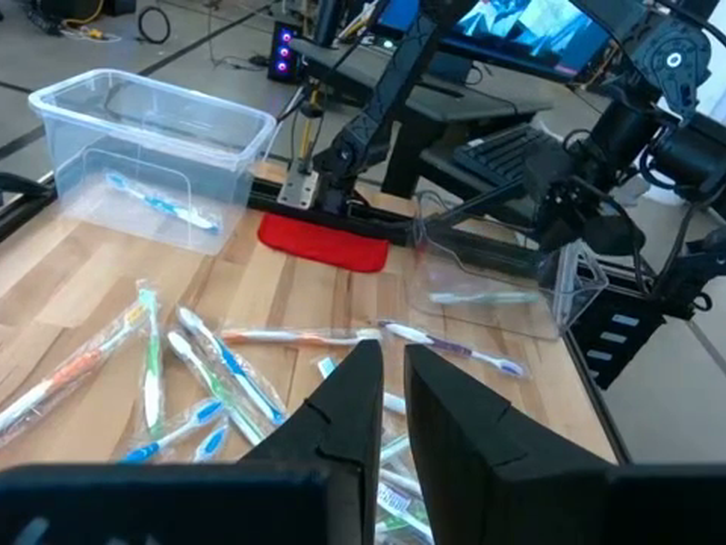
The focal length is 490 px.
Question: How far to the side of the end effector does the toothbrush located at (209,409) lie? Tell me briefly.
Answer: About 13.6 centimetres to the left, I think.

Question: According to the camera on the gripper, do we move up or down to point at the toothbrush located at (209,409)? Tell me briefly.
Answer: In the picture, down.

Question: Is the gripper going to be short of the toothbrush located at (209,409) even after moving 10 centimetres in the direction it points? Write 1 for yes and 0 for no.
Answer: 1

